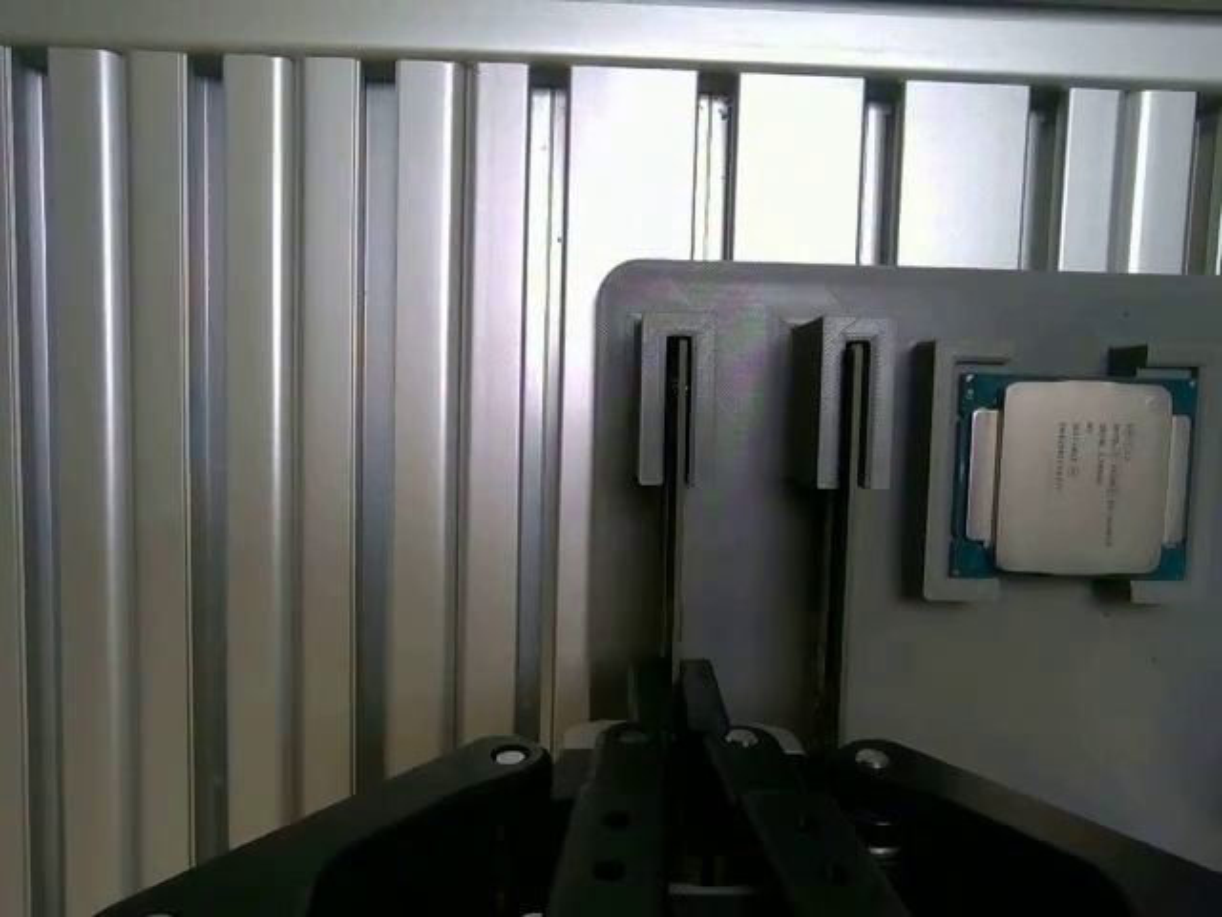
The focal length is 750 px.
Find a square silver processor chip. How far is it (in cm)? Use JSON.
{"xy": [1083, 463], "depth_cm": 16.1}
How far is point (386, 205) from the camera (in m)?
0.18
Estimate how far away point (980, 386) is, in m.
0.16
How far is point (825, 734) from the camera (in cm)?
17.1
